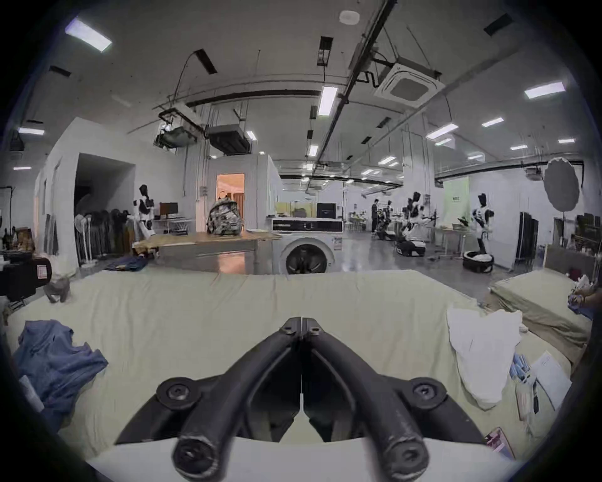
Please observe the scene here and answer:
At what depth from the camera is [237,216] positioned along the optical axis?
127.9 centimetres

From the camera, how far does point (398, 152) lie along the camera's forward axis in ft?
20.550

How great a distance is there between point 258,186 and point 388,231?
5143 millimetres

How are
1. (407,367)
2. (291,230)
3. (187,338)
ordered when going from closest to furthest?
(407,367) → (187,338) → (291,230)

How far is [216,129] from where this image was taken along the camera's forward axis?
4316 millimetres

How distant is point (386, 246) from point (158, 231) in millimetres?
7050

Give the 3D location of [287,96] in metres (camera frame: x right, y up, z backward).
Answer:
(-0.467, 5.119, -4.974)

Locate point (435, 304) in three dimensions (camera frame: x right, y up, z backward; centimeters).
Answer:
(52.4, -24.8, -53.7)

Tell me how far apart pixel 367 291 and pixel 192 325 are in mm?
670

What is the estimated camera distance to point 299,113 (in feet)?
20.008

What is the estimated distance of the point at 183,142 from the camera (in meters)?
4.593

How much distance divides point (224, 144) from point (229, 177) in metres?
1.424

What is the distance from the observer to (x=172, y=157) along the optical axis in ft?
15.246

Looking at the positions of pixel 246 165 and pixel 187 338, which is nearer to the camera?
pixel 187 338

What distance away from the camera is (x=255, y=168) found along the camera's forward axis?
6.008 meters

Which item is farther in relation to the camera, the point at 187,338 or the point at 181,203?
the point at 181,203

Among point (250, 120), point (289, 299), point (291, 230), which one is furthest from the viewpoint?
point (250, 120)

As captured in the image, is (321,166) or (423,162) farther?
(321,166)

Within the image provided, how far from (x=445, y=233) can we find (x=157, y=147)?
8.559 meters

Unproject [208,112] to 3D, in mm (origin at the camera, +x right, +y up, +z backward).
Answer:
(-3147, 4405, -4535)

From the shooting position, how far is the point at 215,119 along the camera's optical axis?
5.117 metres

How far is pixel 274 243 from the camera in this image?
1439 mm

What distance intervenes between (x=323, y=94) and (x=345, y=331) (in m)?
4.075
